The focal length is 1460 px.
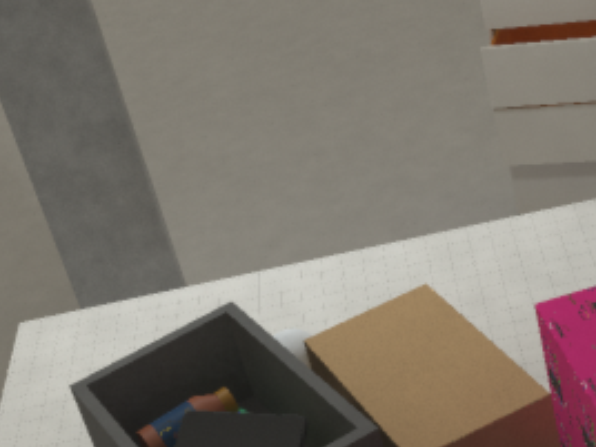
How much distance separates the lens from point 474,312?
166.6 centimetres

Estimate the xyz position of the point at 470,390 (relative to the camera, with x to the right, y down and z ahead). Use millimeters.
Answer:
(168, 162, 1420)

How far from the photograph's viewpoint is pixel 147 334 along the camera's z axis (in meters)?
1.786

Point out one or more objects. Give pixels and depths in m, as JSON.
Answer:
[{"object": "box", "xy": [436, 388], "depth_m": 1.435}]

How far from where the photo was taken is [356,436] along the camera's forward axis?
133.8 centimetres

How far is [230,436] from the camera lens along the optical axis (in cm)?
142.3

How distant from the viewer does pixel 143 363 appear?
5.043ft

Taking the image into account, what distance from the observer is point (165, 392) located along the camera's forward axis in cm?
156.5

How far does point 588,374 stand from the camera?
1.193 m

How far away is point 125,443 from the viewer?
141.0 cm
